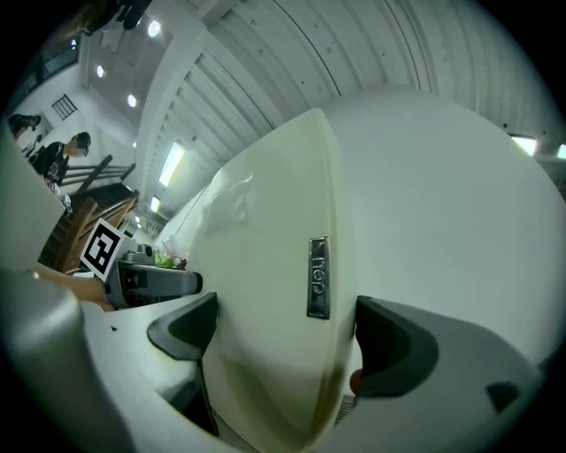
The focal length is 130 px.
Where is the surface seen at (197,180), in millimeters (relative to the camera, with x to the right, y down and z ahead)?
(-1683, -901, 2264)

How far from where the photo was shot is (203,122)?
1328mm

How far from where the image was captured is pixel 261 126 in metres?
1.323

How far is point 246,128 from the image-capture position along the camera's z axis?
4.505 ft

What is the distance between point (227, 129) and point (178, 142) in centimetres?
64.7

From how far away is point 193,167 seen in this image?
2.006 m

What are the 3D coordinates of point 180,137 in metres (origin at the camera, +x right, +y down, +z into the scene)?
(-1.570, -1.351, 1.508)

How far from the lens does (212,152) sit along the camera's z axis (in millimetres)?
1718

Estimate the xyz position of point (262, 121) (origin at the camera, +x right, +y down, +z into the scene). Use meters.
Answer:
(-0.246, -1.180, 1.271)

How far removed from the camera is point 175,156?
138.2 cm

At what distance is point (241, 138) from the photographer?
1494 millimetres

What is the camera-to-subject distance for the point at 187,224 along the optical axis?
1092 millimetres

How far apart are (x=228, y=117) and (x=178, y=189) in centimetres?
236.1

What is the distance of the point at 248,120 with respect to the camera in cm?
128.3
